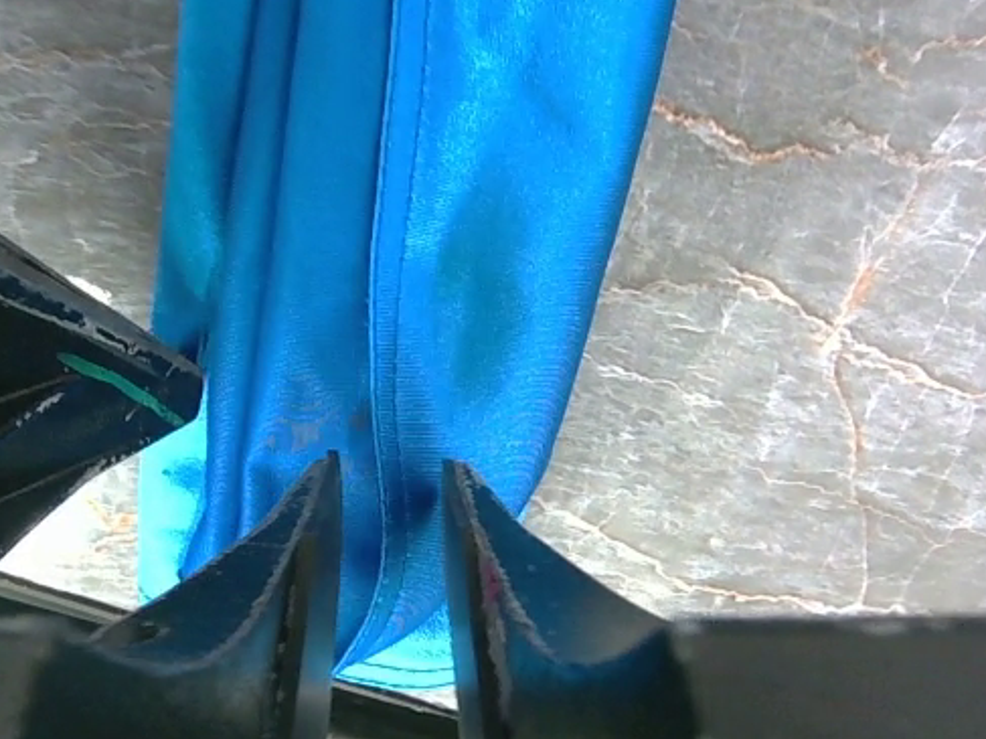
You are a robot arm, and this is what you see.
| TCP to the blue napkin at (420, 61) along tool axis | 5.0 centimetres |
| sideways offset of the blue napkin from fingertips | 0.6 centimetres right |
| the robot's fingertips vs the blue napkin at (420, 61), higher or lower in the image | lower |
